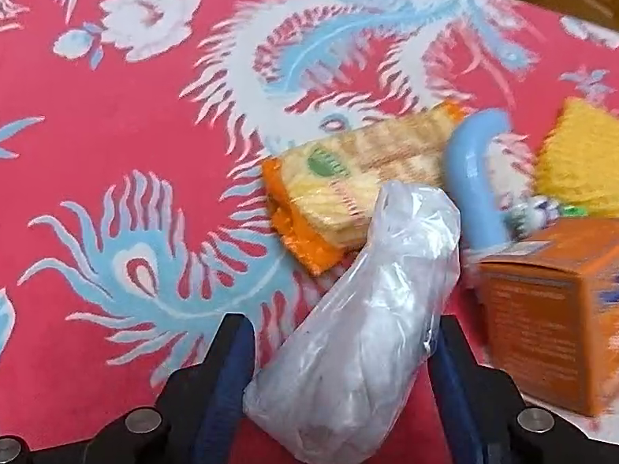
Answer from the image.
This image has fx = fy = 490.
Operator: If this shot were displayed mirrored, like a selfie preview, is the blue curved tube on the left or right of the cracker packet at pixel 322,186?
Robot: Left.
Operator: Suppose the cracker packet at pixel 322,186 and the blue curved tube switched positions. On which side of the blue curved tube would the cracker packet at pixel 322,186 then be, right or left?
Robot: Right.
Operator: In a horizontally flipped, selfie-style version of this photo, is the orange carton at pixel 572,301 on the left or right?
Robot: Left.
